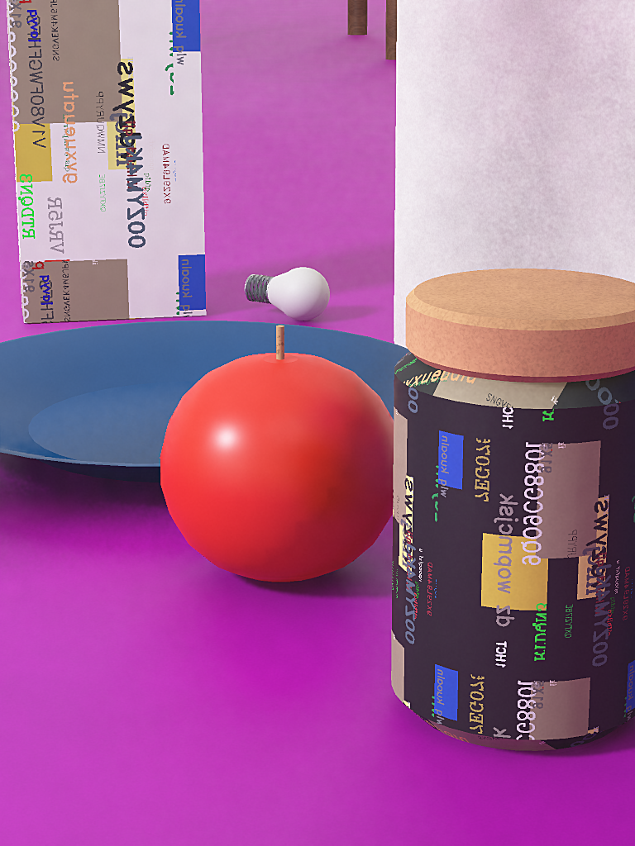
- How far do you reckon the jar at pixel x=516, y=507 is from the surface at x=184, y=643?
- roughly 5.1 in
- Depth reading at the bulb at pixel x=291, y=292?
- I'd say 34.6 in.
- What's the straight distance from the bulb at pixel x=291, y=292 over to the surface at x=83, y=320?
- roughly 4.1 in
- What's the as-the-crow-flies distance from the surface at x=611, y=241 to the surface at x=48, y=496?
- It comes to 9.5 in.
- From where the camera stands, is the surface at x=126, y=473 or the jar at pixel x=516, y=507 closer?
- The jar at pixel x=516, y=507 sits closer.
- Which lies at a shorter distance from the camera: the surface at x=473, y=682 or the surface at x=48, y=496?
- That would be the surface at x=473, y=682.
